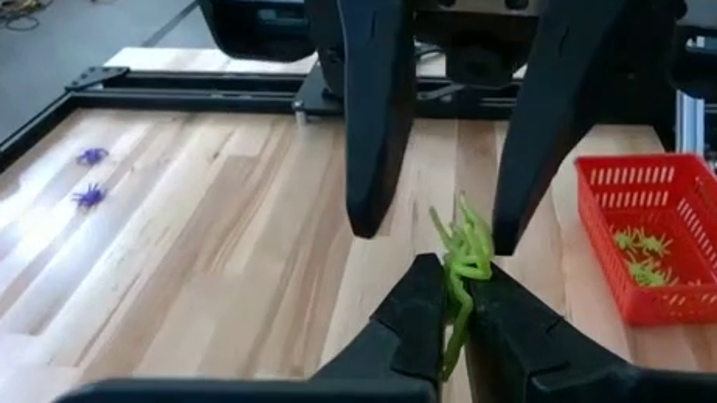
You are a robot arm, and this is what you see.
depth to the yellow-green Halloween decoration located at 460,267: 95 mm
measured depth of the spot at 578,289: 393 mm
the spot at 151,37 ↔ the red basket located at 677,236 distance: 3376 mm
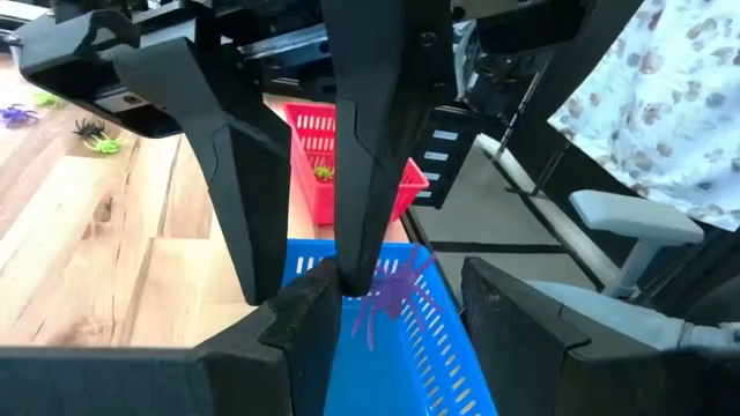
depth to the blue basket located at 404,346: 275 mm
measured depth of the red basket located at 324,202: 332 mm
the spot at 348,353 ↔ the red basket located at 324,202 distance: 131 mm
